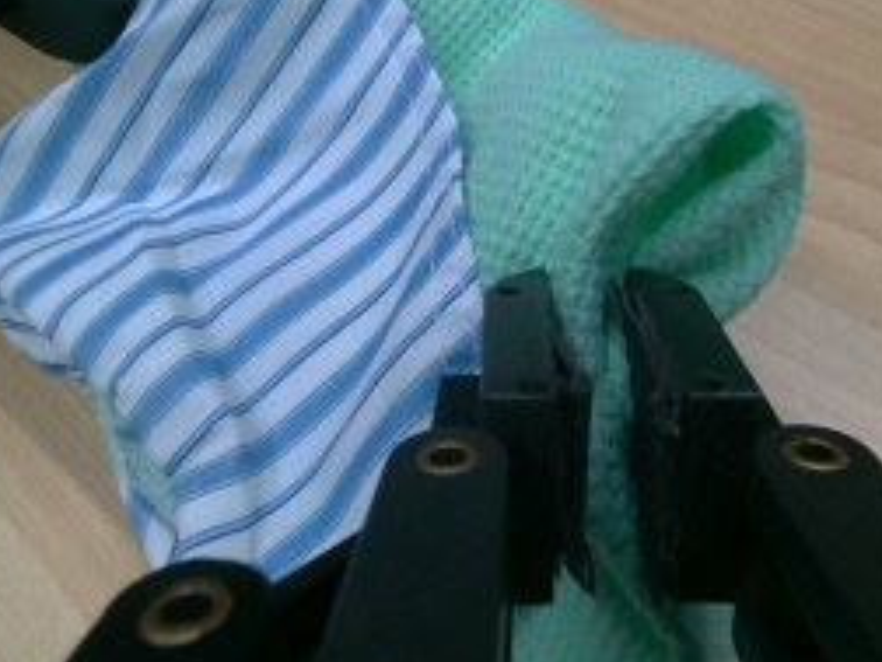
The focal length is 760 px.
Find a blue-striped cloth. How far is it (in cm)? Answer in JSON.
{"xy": [197, 229], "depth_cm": 13.3}
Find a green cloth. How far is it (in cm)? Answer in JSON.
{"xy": [631, 138], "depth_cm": 9.2}
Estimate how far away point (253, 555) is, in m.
0.093
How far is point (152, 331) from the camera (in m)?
0.109
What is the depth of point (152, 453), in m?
0.099
